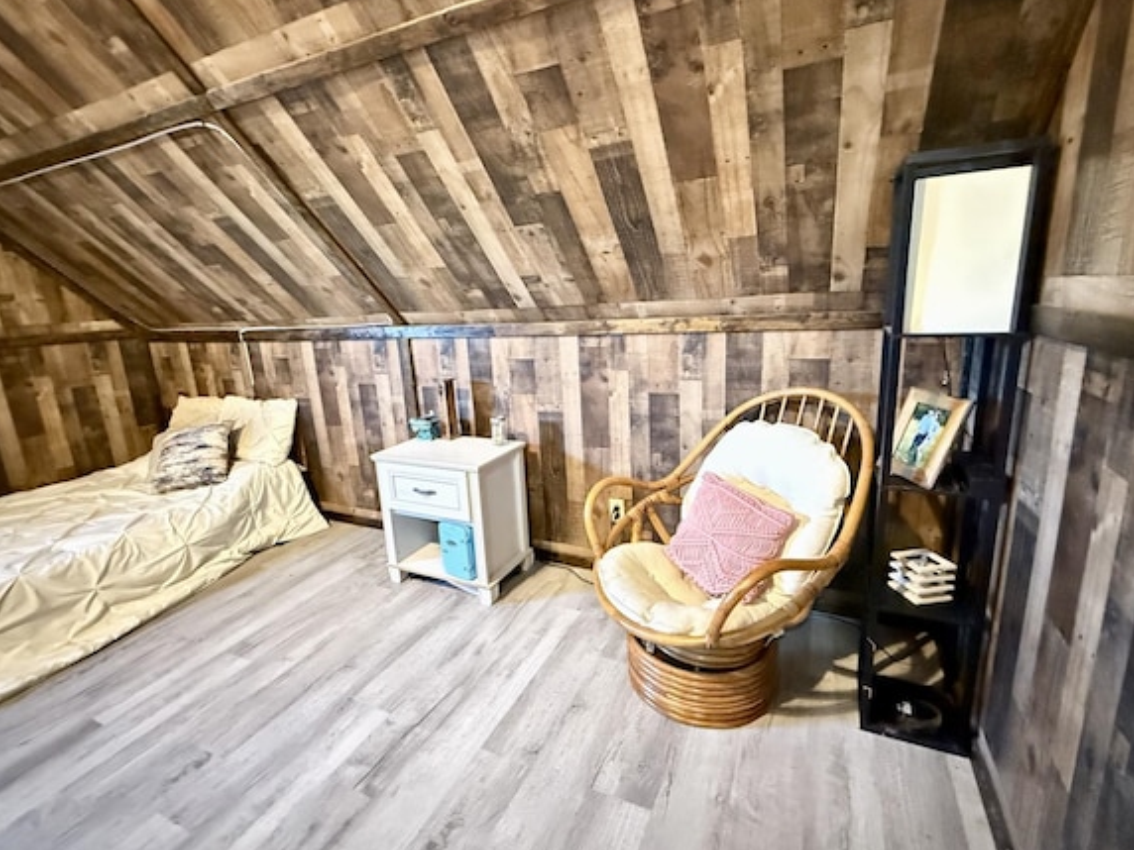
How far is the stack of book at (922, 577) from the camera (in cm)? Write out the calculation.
Endpoints: (886, 577), (956, 577)
Physical size ≈ 20.9 cm
Size in the image = 956 − 886 = 70 px
Focal length ≈ 520 px
Depth = focal length × physical size ÷ size in the image = 520 × 20.9 ÷ 70 = 155.3 cm
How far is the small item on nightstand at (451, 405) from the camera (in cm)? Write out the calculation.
Endpoints: (449, 378), (454, 438)
Physical size ≈ 31.6 cm
Size in the image = √((454 − 449)² + (438 − 378)²) = 60 px
Depth = focal length × physical size ÷ size in the image = 520 × 31.6 ÷ 60 = 273.9 cm
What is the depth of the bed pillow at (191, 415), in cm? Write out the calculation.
Endpoints: (167, 424), (224, 419)
Physical size ≈ 38.0 cm
Size in the image = √((224 − 167)² + (424 − 419)²) = 57 px
Depth = focal length × physical size ÷ size in the image = 520 × 38.0 ÷ 57 = 346.7 cm
